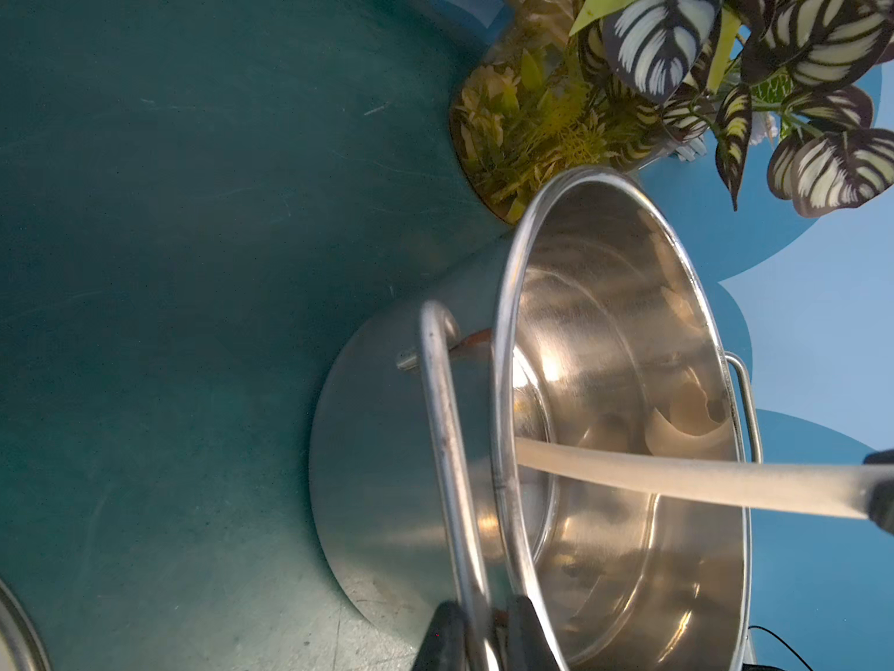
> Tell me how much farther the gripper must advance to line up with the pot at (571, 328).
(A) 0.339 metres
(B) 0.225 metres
(B) 0.225 metres
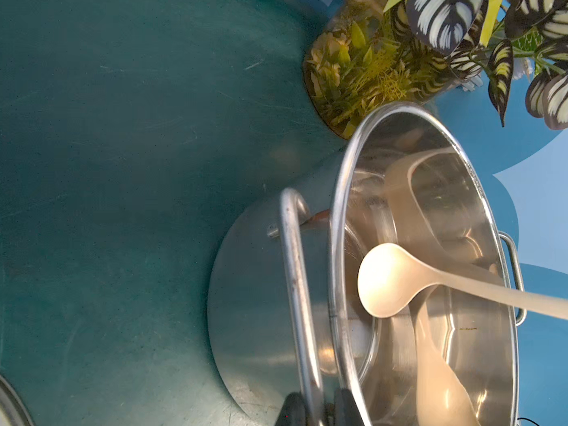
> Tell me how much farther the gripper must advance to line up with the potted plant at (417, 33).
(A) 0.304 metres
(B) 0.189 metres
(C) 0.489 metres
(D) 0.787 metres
(B) 0.189 metres
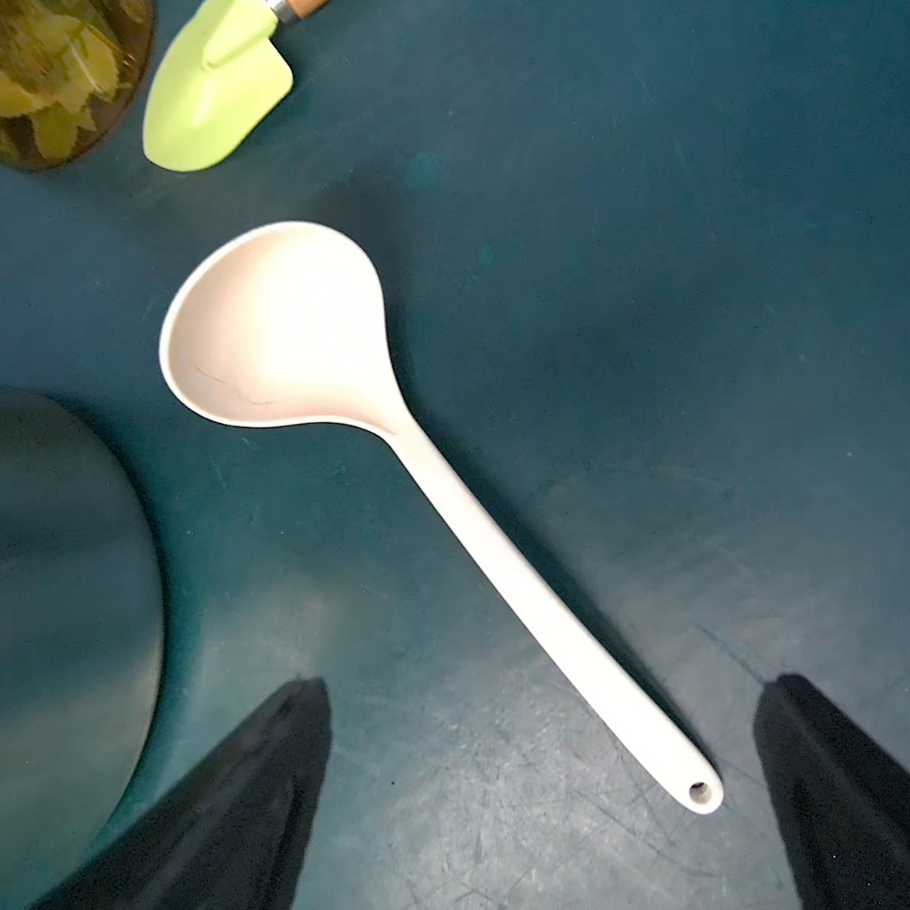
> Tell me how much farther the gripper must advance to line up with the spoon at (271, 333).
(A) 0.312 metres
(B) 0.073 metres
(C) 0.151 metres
(C) 0.151 metres
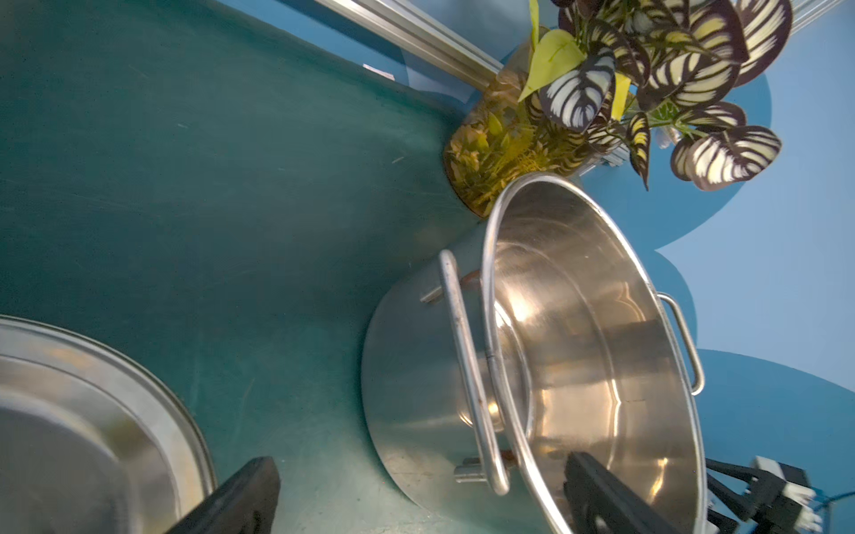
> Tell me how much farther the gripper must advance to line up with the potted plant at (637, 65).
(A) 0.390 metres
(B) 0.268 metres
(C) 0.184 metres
(C) 0.184 metres
